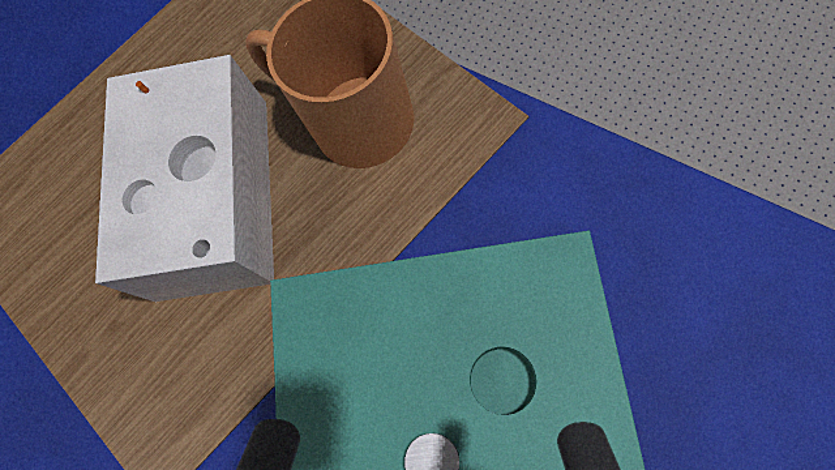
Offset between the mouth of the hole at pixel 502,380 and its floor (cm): 1.5
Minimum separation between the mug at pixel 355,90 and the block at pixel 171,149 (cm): 1.1
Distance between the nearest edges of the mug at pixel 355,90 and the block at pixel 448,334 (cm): 8.5
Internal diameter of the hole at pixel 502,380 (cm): 3.7
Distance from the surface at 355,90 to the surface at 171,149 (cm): 13.3
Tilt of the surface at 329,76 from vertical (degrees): 0
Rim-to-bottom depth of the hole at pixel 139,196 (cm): 0.9
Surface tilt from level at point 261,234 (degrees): 90
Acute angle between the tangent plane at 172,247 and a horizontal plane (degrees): 0
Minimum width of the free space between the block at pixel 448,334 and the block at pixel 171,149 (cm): 1.5
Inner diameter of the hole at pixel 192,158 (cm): 3.2
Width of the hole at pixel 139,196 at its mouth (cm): 2.4
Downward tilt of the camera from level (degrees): 71
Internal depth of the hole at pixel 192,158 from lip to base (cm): 1.7
